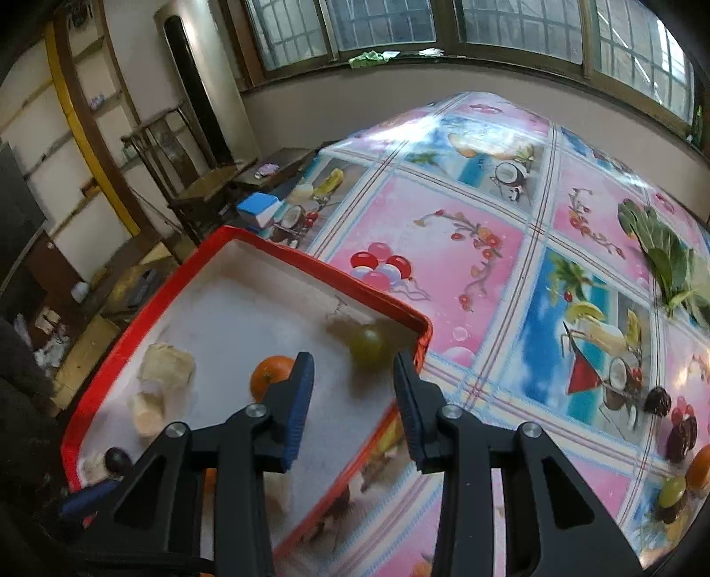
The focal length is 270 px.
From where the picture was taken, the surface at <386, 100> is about 1.046 metres away.
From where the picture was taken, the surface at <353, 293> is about 0.173 metres away.
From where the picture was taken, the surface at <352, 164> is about 0.243 metres away.
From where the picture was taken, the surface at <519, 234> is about 0.185 metres away.
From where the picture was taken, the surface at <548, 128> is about 0.238 metres away.
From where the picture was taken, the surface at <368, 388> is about 0.150 metres away.
